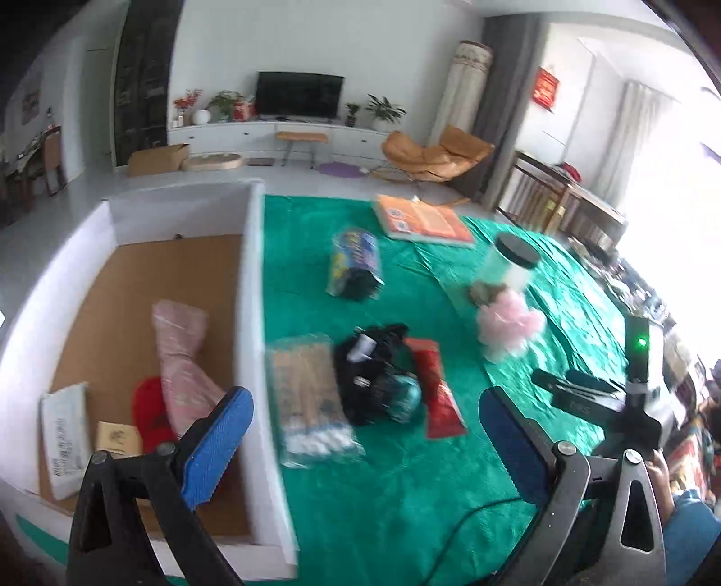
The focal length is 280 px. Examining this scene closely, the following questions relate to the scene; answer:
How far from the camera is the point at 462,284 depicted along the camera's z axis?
18.13 inches

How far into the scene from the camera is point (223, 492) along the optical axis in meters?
0.18

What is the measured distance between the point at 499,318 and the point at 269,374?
0.895 ft

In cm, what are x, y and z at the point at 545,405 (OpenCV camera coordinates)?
(24.5, 12.9, 30.3)

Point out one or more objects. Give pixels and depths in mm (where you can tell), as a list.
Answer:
- pink mesh bath pouf [509, 326]
- red flat packet [439, 395]: 263 mm
- black-lidded clear jar [509, 266]
- small tan packet [117, 438]
- rolled blue-and-yellow pack [354, 266]: 344 mm
- white-walled cardboard box [250, 288]: 213 mm

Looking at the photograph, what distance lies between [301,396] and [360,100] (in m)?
2.95

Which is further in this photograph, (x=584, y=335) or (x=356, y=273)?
(x=584, y=335)

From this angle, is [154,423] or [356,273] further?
[356,273]

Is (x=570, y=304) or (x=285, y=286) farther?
(x=570, y=304)

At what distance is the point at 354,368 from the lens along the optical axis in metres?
0.25

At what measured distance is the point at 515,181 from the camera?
2.11 m

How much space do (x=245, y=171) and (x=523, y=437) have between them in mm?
2580

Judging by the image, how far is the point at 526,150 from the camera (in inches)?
78.36

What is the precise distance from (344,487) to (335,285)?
23.4cm

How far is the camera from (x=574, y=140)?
6.244 feet

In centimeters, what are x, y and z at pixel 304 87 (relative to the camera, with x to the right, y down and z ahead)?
(-58.0, -217.0, 201.7)

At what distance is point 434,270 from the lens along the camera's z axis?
1.540 feet

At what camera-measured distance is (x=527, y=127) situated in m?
1.83
